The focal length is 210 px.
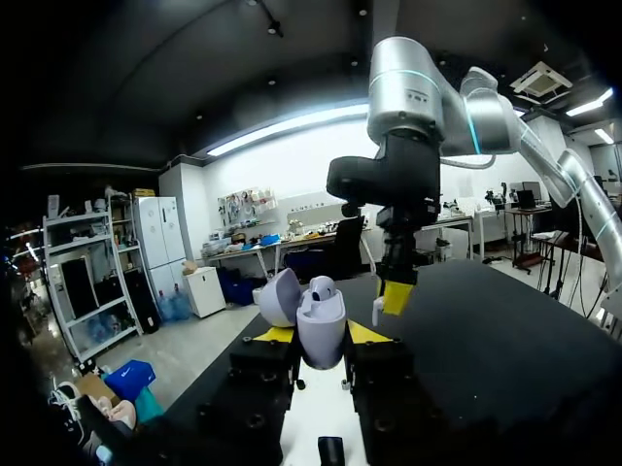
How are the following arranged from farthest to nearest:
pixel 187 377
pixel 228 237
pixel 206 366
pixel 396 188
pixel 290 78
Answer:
1. pixel 228 237
2. pixel 290 78
3. pixel 206 366
4. pixel 187 377
5. pixel 396 188

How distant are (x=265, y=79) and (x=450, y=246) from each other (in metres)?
3.626

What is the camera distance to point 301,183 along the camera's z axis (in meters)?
3.122

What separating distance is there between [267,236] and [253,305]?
103.4 centimetres

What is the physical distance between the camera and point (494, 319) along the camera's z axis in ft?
0.843

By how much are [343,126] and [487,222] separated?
295.6 centimetres

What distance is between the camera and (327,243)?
2.703 metres

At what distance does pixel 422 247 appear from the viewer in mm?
2849

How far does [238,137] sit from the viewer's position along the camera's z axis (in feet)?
8.742

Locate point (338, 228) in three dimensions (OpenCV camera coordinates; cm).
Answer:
(13.6, -16.2, 208.8)

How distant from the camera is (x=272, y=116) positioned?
2.598 metres

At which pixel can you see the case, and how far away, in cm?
(321, 329), 9.1 cm

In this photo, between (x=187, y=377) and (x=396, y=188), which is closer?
(x=396, y=188)

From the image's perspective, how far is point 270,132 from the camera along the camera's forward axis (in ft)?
9.011

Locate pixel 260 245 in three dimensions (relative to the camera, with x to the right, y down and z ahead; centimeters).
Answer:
(-94.2, 1.0, 290.6)

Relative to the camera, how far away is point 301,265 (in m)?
2.577

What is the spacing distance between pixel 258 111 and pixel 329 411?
350.8 cm

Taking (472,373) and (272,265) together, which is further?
(272,265)
